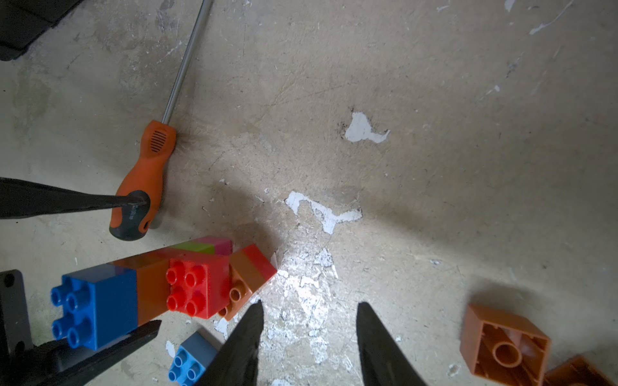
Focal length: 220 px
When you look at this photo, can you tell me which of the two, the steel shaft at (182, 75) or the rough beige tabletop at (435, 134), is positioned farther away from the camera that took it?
It's the steel shaft.
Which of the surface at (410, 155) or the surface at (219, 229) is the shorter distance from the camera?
The closer one is the surface at (410, 155).
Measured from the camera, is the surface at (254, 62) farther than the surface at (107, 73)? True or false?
False
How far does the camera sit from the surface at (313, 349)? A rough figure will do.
18 centimeters.
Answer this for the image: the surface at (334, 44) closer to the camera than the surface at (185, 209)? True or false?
True
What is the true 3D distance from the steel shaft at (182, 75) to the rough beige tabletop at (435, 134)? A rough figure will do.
Approximately 22 centimeters.
